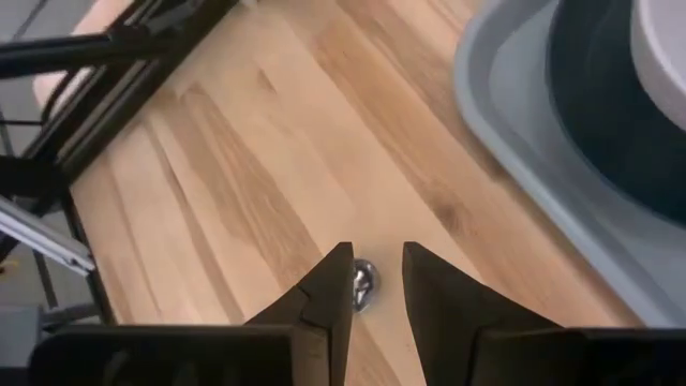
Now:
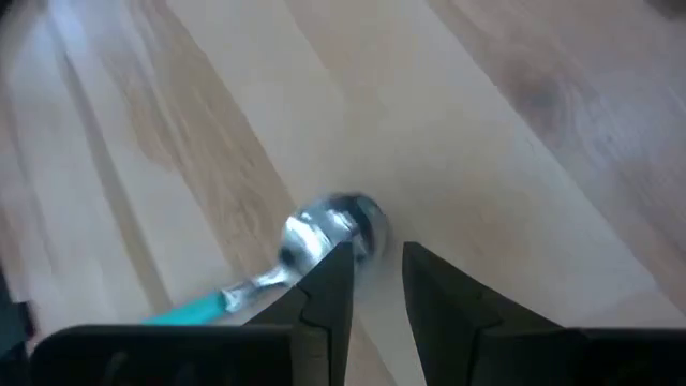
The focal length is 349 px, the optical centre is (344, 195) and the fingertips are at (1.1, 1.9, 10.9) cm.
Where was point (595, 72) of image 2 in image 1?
[469, 203]
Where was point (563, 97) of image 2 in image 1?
[457, 214]
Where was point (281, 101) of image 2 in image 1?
[318, 207]
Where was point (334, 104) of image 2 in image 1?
[347, 209]
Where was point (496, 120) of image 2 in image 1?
[429, 223]
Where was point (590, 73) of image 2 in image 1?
[467, 204]
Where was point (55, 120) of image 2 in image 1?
[159, 206]
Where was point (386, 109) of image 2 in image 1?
[374, 213]
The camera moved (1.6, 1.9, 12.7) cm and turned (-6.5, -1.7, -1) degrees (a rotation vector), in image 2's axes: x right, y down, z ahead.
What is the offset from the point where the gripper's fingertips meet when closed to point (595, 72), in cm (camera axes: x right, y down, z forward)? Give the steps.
Match in image 1: (469, 203)
Lens distortion: small
With the camera's turn undone = (469, 203) rotated by (6.5, 1.7, 1) degrees = (481, 165)
Disparity in x = 481 - 595 = -114 px
Pixels from centre = 481 - 344 = 137 px
Depth = (focal length * move right - pixels from centre * move ahead) / disparity = (349 * 1.6 - 137 * 12.7) / (-114) = (558.4 - 1739.9) / (-114) = -1181.5 / (-114) = 10.4 cm
Right of the camera = (x - centre x) * depth / focal length = (595 - 344) * 10.4 / 349 = 7.5 cm
Down from the camera = (y - centre y) * depth / focal length = (72 - 195) * 10.4 / 349 = -3.7 cm
From the fingertips = (right, down, depth) - fingertips = (7.5, -3.7, 10.4) - (1.1, 1.9, 10.9) = (6.4, -5.6, -0.5) cm
Between the fingers? no
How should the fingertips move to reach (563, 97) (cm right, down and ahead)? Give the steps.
Match in image 1: (457, 214)
Lens distortion: small
With the camera's turn undone = (457, 214) rotated by (6.5, 1.7, 1) degrees = (469, 176)
Disparity in x = 469 - 563 = -94 px
Pixels from centre = 469 - 344 = 125 px
Depth = (focal length * move right - pixels from centre * move ahead) / disparity = (349 * 1.6 - 125 * 12.7) / (-94) = (558.4 - 1587.5) / (-94) = -1029.1 / (-94) = 10.9 cm
Right of the camera = (x - centre x) * depth / focal length = (563 - 344) * 10.9 / 349 = 6.8 cm
Down from the camera = (y - centre y) * depth / focal length = (97 - 195) * 10.9 / 349 = -3.1 cm
From the fingertips = (right, down, depth) - fingertips = (6.8, -3.1, 10.9) - (1.1, 1.9, 10.9) = (5.7, -5.0, 0.0) cm
Between the fingers? no
